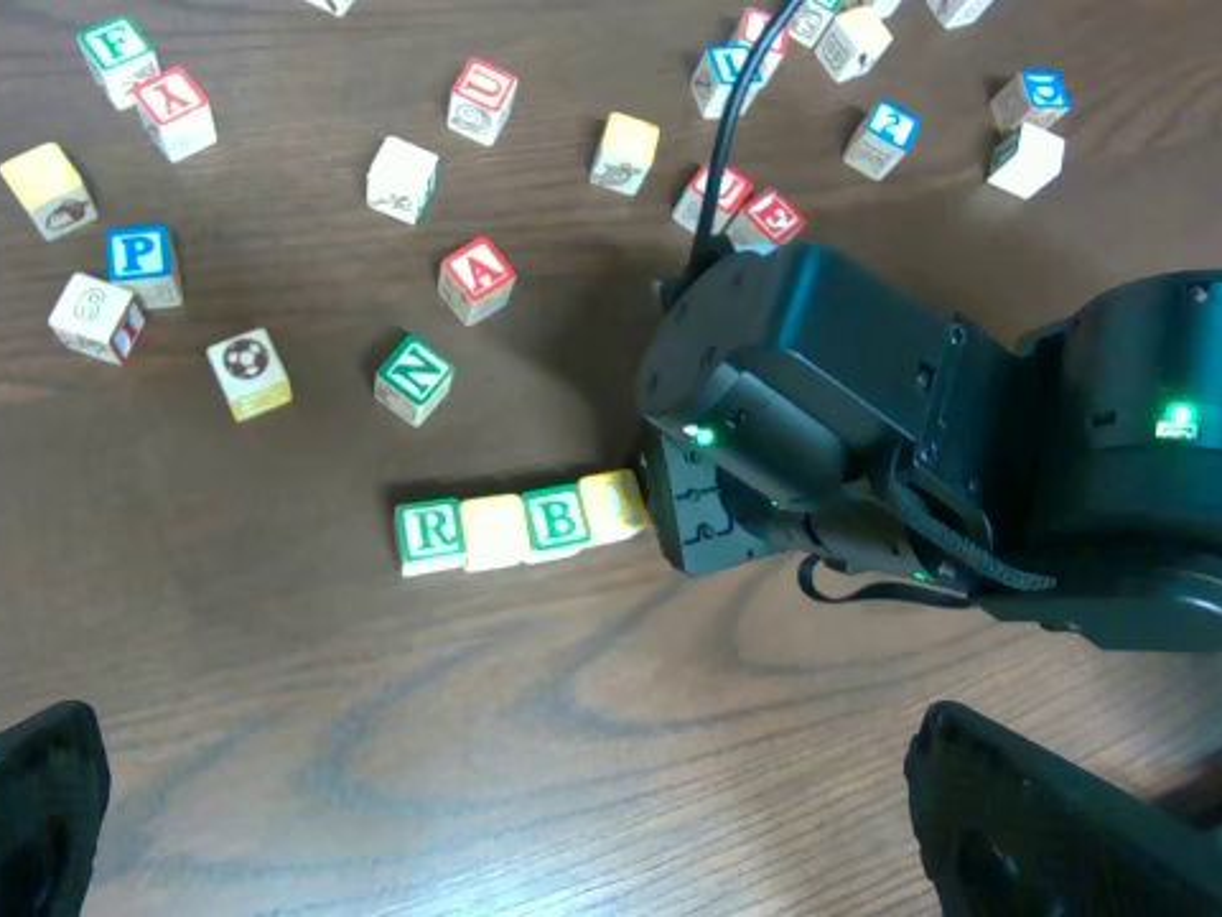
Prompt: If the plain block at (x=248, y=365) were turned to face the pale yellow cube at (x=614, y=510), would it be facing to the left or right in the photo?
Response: Right

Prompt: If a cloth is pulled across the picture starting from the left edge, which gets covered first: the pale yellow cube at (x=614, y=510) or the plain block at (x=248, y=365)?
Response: The plain block

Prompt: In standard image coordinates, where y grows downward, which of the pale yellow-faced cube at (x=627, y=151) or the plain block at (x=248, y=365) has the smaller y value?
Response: The pale yellow-faced cube

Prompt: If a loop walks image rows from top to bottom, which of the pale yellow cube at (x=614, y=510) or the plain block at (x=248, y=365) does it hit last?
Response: The pale yellow cube

